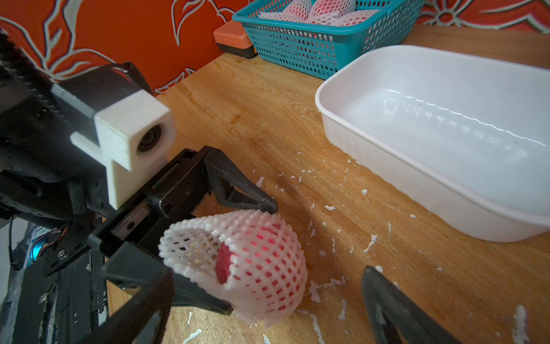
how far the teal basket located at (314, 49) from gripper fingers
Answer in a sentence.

Right now, the teal basket is 35.8 cm from the gripper tips.

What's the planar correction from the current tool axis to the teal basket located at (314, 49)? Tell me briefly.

It's 7.7 cm right and 11.0 cm up.

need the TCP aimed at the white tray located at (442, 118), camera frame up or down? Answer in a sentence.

In the camera picture, the vertical way to aim at the white tray is up.

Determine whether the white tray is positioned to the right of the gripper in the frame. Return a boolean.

True

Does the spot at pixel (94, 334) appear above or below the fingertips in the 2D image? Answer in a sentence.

In the 2D image, the spot at pixel (94, 334) is below the fingertips.

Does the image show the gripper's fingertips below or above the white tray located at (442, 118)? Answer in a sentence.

In the image, the gripper's fingertips are below the white tray located at (442, 118).

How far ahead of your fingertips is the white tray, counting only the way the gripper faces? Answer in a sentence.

The white tray lies ahead of the gripper tips, along the gripper axis, by 20.0 cm.

